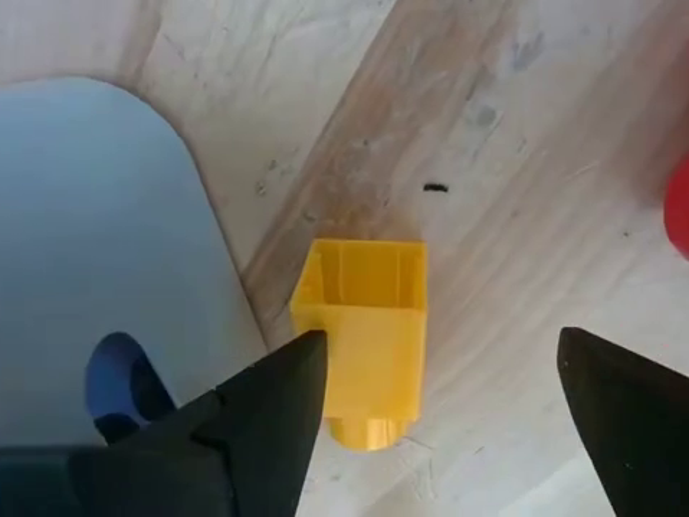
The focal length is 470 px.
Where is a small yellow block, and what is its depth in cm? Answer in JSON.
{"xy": [374, 321], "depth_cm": 10.4}
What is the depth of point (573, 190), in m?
0.120
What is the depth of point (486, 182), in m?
0.119
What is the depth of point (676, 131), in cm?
11.1
